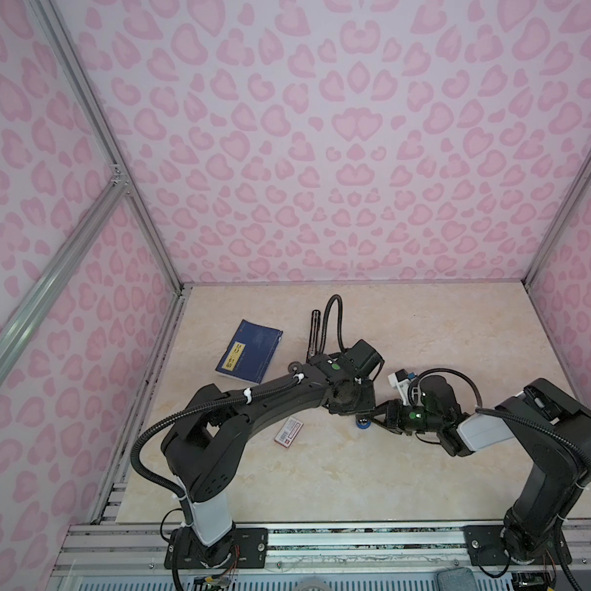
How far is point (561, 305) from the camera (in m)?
1.120
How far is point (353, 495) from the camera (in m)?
0.820
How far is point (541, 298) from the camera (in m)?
1.226
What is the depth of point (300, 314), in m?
1.147
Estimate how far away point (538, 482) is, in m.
0.571
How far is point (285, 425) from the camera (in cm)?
90.5
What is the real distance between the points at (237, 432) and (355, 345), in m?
0.316
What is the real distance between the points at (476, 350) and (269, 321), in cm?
62.0
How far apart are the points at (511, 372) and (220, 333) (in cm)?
84.5
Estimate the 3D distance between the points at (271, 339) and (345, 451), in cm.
38.4
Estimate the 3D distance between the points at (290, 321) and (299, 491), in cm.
48.7
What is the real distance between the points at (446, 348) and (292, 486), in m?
0.567
